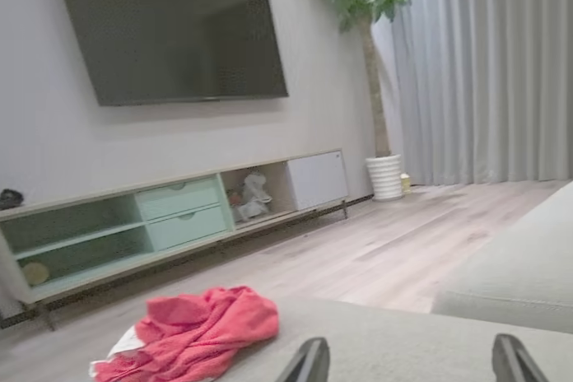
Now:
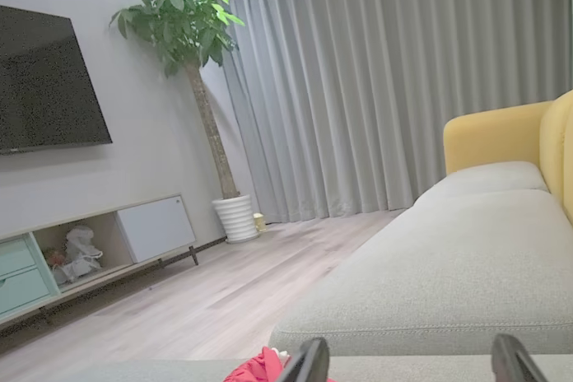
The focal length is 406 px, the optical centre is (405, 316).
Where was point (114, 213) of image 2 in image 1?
[285, 163]
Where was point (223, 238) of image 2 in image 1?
[370, 195]
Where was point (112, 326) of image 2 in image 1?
[273, 265]
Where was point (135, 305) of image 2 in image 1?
[292, 248]
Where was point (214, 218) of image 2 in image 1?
[365, 175]
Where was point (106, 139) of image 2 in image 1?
[284, 93]
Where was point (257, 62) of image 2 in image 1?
[425, 18]
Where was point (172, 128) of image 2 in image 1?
[340, 85]
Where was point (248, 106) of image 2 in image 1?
[410, 64]
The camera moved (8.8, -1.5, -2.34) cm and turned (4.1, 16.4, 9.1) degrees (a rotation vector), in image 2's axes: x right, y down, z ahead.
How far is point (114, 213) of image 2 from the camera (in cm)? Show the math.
Match in image 1: (285, 163)
Lens distortion: small
Corrected for the turn = (285, 163) rotated by (-4.1, -16.4, -9.1) degrees = (123, 209)
Parallax in x = 123 - 114 = 9 px, too small to triangulate
Depth by eye ≈ 228.8 cm
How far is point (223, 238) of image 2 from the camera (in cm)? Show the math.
Match in image 1: (370, 195)
Lens distortion: small
Corrected for the turn = (370, 195) rotated by (-4.1, -16.4, -9.1) degrees = (231, 235)
Parallax in x = 231 - 223 = 8 px, too small to triangulate
Depth by eye ≈ 359.2 cm
